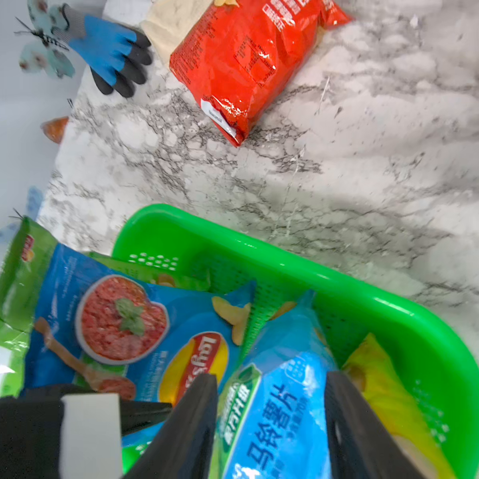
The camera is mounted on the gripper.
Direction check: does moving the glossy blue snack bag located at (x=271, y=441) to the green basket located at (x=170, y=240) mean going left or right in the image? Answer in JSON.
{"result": "left"}
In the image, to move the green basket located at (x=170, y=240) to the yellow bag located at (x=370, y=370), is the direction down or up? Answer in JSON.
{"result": "down"}
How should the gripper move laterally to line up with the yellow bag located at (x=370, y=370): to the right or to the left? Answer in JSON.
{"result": "right"}
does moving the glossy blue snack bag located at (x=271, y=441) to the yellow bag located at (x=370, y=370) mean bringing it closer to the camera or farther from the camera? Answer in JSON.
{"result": "farther"}
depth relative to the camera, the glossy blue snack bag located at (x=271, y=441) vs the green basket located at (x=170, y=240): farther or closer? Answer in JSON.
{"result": "closer"}
